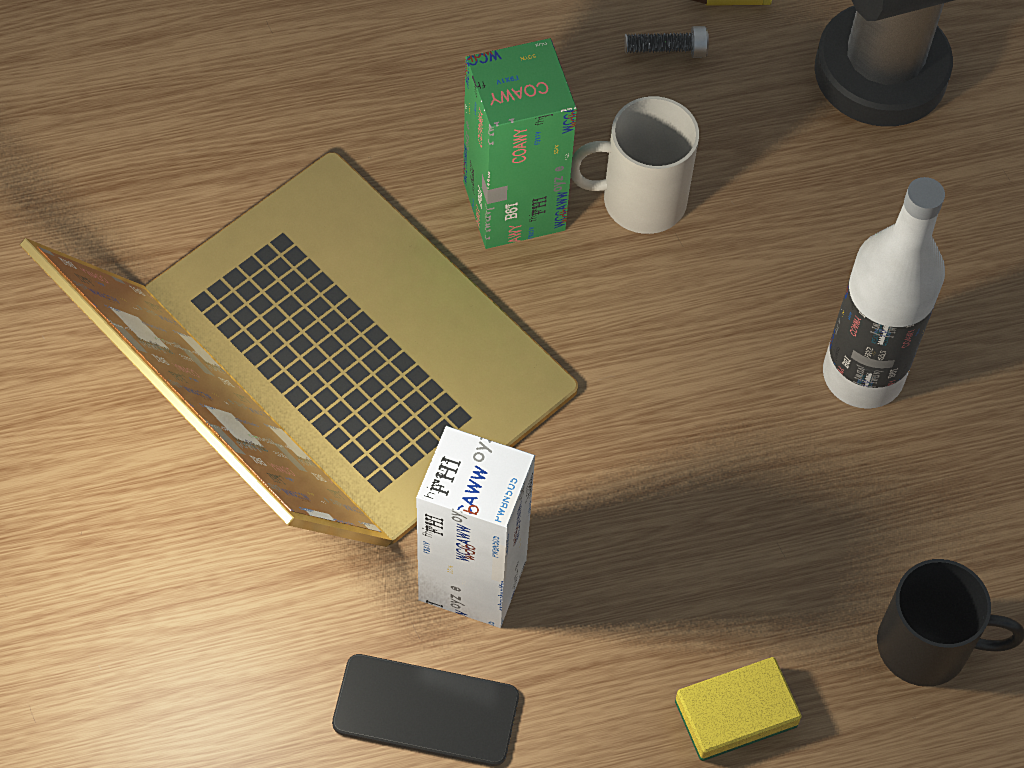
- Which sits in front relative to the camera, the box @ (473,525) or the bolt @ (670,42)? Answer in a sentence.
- Between the bolt @ (670,42) and the box @ (473,525), the nearer to the camera turns out to be the box.
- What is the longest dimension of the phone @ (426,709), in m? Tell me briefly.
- Lengthwise, the phone @ (426,709) comes in at around 0.15 m.
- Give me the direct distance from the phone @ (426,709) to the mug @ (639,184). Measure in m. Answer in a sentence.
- The vector from the phone @ (426,709) to the mug @ (639,184) has a length of 0.52 m.
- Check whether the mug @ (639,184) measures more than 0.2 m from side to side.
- No.
